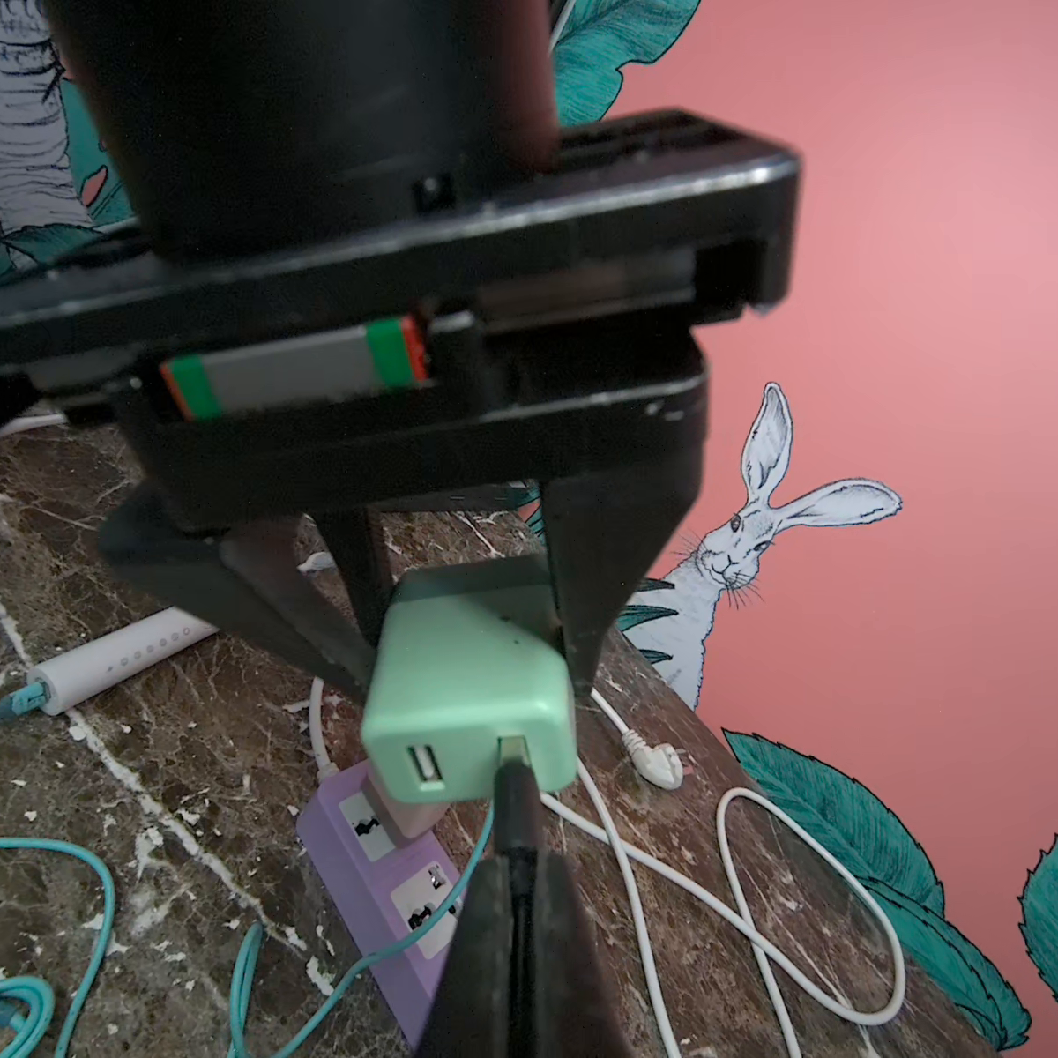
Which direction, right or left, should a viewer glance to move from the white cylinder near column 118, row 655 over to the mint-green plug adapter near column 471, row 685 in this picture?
right
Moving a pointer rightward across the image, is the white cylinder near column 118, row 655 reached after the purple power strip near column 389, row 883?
no
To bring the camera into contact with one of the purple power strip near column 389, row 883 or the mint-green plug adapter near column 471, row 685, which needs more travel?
the purple power strip
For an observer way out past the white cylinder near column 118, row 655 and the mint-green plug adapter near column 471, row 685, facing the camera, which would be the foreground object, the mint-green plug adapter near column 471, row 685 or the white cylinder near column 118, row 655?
the white cylinder
